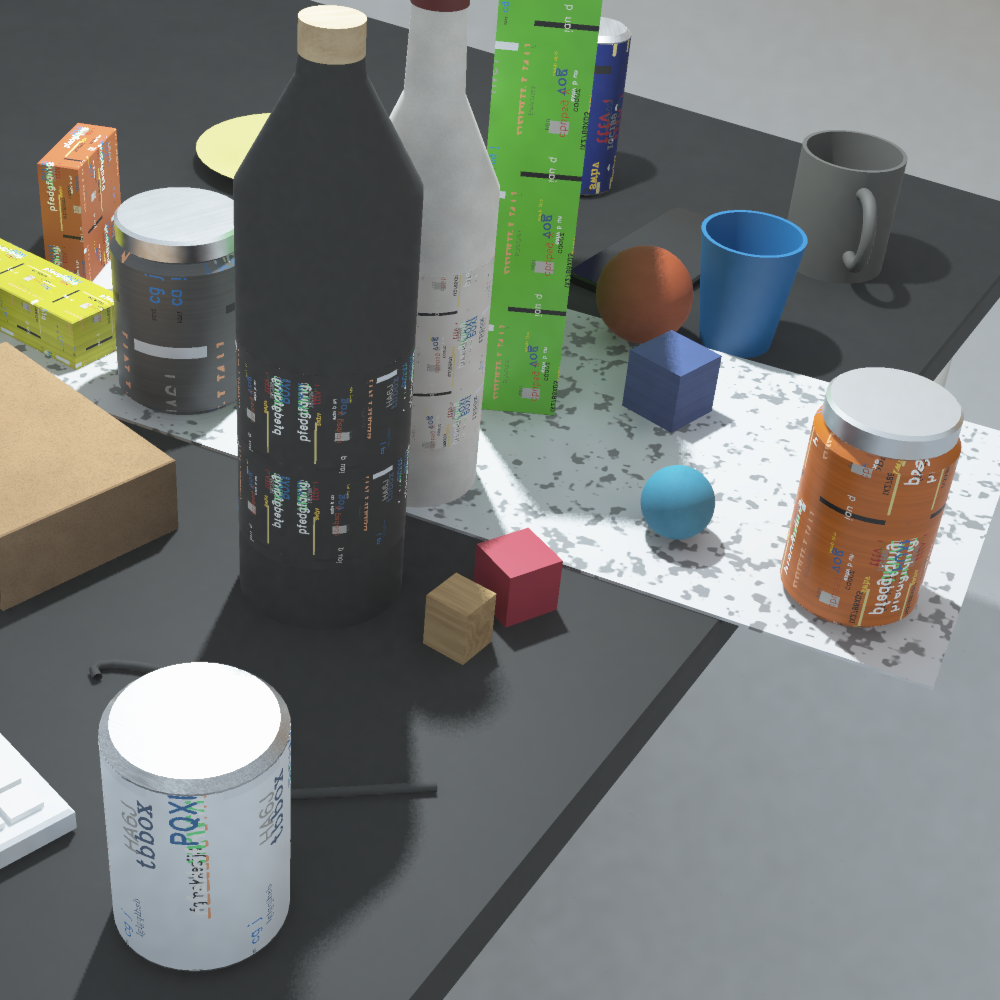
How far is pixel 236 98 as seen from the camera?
1429mm

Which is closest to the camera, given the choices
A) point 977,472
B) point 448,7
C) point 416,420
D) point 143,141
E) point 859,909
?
point 448,7

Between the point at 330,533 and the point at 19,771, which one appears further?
the point at 330,533

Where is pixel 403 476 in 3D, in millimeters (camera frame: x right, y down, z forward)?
(-49, -12, 831)

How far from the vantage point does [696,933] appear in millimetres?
1652

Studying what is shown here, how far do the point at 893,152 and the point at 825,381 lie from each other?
229mm

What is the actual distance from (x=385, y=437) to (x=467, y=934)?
9.58 inches

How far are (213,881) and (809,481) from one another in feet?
1.27

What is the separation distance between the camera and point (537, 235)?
964 millimetres

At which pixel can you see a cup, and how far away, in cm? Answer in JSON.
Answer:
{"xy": [746, 280], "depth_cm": 107.9}

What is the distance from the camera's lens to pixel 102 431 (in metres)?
0.90

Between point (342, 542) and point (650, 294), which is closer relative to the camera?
point (342, 542)

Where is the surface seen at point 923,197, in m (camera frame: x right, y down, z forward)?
(0.358, -0.256, 1.371)

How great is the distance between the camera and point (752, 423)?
3.441 feet

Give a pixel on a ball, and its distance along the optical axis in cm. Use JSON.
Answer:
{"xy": [677, 502], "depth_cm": 91.0}

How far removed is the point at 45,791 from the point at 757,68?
10.891 feet

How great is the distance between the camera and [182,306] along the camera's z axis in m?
0.95

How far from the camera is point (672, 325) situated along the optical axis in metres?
1.09

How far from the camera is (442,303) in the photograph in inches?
34.16
